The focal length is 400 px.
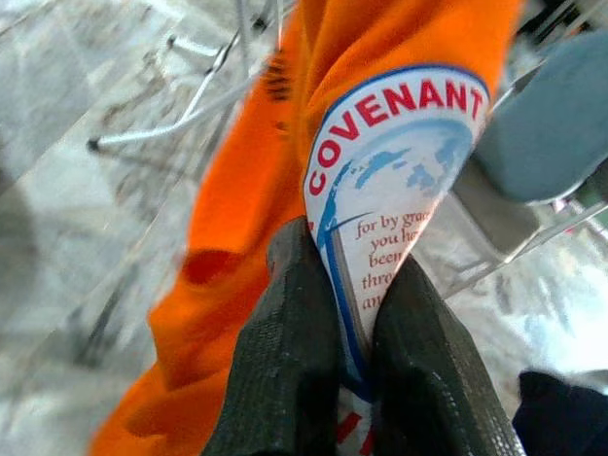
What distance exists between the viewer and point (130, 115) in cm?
114.0

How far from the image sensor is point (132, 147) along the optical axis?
109.6cm

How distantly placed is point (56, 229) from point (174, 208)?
276mm

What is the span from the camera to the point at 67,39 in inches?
45.46

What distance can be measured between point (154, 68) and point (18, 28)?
35.1 cm

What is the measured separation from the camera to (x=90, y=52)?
1170 mm

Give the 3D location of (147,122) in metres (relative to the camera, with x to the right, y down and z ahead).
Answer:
(-0.458, -0.310, 1.157)

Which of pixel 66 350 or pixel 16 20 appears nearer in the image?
pixel 66 350

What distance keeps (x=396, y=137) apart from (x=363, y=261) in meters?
0.02

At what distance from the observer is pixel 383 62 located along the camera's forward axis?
0.07 meters

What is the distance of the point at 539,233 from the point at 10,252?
1.32 m

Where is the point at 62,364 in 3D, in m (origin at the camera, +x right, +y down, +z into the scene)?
(-0.495, 0.280, 0.816)

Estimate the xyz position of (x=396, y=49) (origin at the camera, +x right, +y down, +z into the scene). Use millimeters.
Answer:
(16, -32, 70)

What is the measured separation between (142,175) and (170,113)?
253mm

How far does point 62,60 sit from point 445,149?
1.34m

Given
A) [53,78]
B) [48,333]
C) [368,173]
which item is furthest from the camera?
[53,78]

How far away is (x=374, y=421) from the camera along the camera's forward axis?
2.53 inches

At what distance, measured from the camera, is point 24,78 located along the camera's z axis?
40.86 inches

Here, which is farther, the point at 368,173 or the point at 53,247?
the point at 53,247

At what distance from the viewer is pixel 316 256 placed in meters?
0.07

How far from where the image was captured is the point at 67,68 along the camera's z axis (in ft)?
3.64

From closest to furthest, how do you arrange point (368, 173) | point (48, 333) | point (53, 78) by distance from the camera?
point (368, 173), point (48, 333), point (53, 78)

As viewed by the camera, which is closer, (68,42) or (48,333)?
(48,333)
